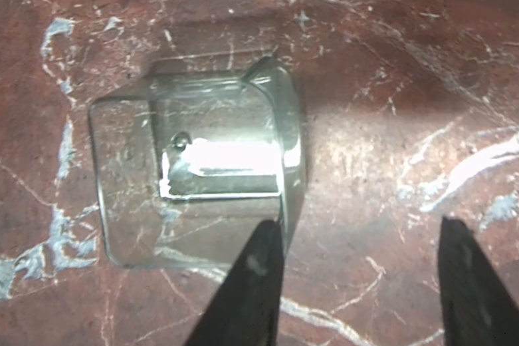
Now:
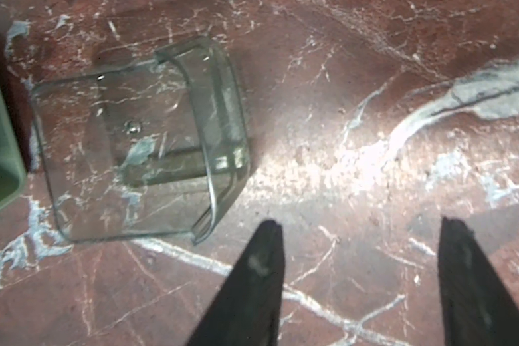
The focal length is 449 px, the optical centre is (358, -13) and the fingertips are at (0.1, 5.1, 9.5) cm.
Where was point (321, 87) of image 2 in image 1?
[385, 120]
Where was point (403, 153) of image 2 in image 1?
[461, 192]
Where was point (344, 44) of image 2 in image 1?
[415, 80]
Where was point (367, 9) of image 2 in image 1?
[442, 47]
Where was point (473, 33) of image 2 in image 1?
out of view
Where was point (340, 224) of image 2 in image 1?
[389, 257]
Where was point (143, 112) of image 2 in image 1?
[193, 127]
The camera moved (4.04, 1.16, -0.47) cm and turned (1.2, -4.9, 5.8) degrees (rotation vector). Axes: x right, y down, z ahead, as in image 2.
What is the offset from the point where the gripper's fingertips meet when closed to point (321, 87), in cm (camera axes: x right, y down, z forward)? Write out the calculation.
Match in image 1: (385, 120)
Lens distortion: small
Without the rotation = (385, 120) rotated by (-1.2, 4.9, -5.8) degrees = (438, 126)
Shift in x = 438 - 321 = 117 px
Pixels from centre = 438 - 358 = 80 px
Depth = (focal length * move right - pixels from centre * move ahead) / shift = (449 * 4.04 - 80 * (-0.47)) / 117 = (1813.96 - (-37.6)) / 117 = 1851.56 / 117 = 15.8 cm
Right of the camera ≈ -1.3 cm
Down from the camera ≈ 3.3 cm
Offset = (right, down, depth) - fingertips = (-1.3, 3.3, 15.8) - (0.1, 5.1, 9.5) = (-1.4, -1.8, 6.3) cm
Is that point where the fingertips would close? no
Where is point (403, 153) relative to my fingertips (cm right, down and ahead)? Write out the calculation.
Match in image 1: (461, 192)
Lens distortion: small
Without the rotation = (461, 192) rotated by (-1.2, 4.9, -5.8) degrees = (525, 195)
Shift in x = 525 - 403 = 122 px
Pixels from centre = 525 - 358 = 167 px
Depth = (focal length * move right - pixels from centre * move ahead) / shift = (449 * 4.04 - 167 * (-0.47)) / 122 = (1813.96 - (-78.49)) / 122 = 1892.45 / 122 = 15.5 cm
Right of the camera ≈ 1.5 cm
Down from the camera ≈ 5.3 cm
Offset = (right, down, depth) - fingertips = (1.5, 5.3, 15.5) - (0.1, 5.1, 9.5) = (1.4, 0.2, 6.0) cm
Is that point where the fingertips would close? no
